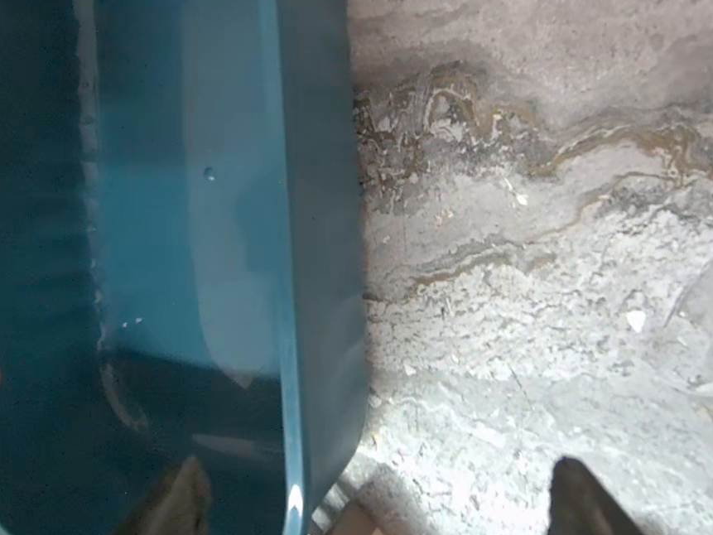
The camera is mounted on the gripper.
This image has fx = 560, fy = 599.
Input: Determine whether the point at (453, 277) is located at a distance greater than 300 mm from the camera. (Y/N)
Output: N
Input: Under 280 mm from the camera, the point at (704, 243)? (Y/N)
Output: Y
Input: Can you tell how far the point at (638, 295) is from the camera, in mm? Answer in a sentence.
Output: It's 163 mm away.
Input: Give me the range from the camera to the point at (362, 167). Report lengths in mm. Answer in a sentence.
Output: I'd say 200 mm.
